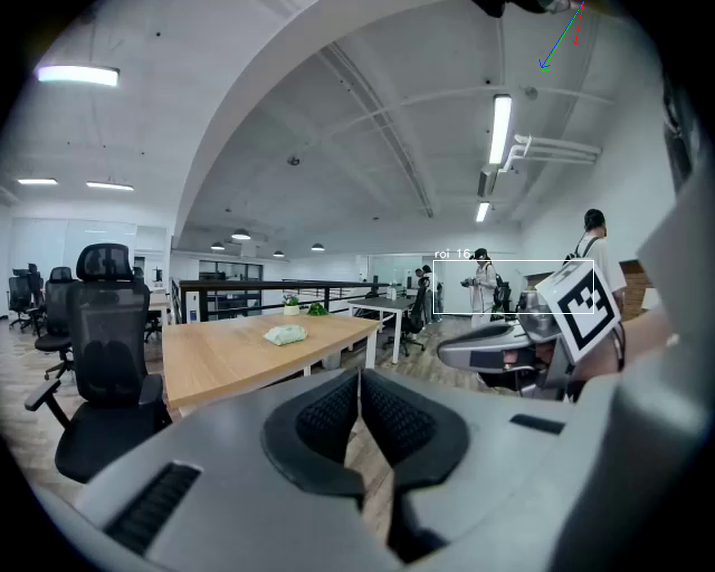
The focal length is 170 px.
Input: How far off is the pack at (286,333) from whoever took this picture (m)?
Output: 0.71 m
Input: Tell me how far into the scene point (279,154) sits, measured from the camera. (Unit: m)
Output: 2.66 m
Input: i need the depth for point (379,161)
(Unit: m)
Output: 3.02 m
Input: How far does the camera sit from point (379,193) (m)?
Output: 4.25 m
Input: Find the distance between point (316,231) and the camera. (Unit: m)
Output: 6.11 m
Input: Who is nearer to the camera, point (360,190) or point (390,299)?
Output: point (390,299)
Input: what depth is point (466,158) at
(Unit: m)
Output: 2.42 m
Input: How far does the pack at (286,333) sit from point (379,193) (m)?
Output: 4.55 m
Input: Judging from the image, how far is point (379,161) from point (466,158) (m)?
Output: 1.73 m
